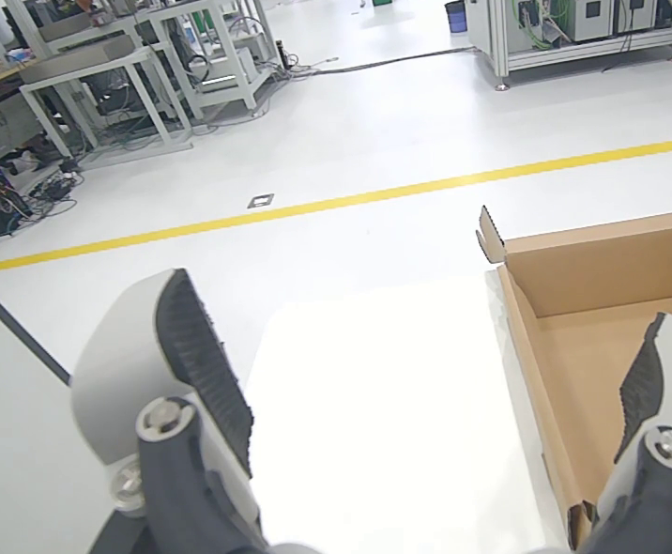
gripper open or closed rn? Open, fingers spread apart
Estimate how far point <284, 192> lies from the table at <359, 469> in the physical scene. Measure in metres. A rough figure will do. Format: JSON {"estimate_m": 2.2}
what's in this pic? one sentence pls A wrist-camera style view of two grey gripper fingers with dark ridged pads over a bright white surface, with a cardboard box on the right and a workshop floor behind.
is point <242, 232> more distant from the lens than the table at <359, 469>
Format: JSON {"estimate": true}
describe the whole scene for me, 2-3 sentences It's an indoor lab or workshop with a glossy light floor crossed by a yellow line. In front, a two-fingered gripper hovers over a bright white surface with an open, empty-looking cardboard box to the right. Workbenches and loose cables are at the back left, and a bench holding equipment is at the back right.
